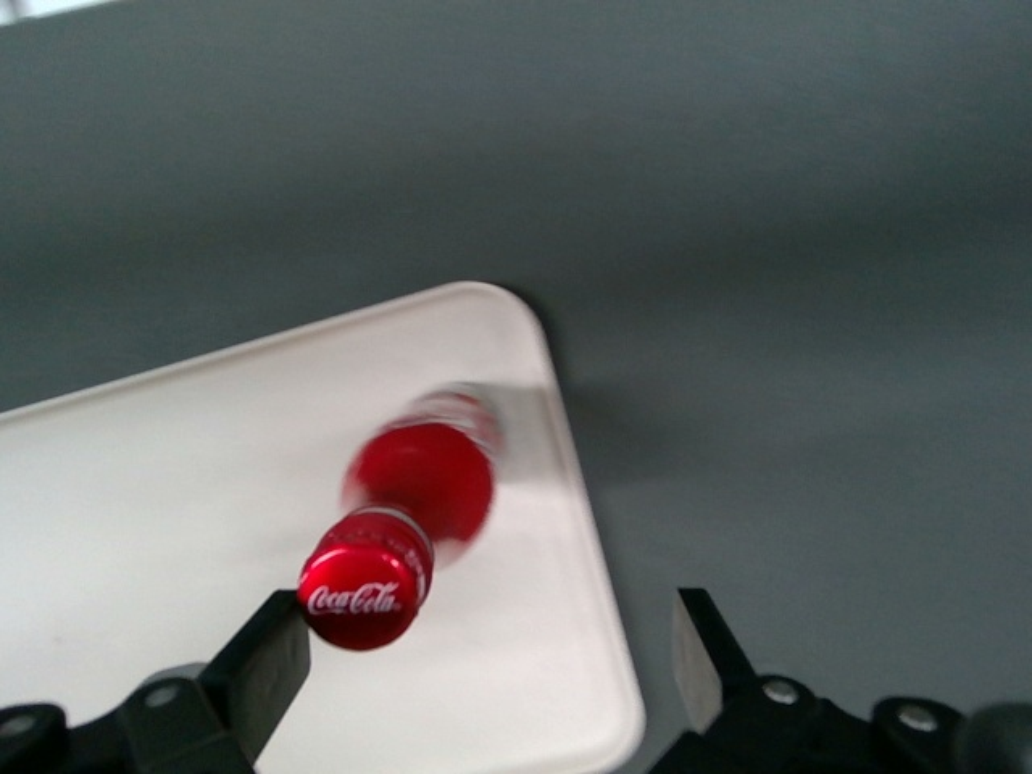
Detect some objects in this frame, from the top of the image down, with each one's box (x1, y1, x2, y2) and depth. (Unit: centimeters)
1. white tray: [0, 282, 643, 774], 33.1 cm
2. red Coca-Cola bottle: [298, 385, 501, 650], 17.8 cm

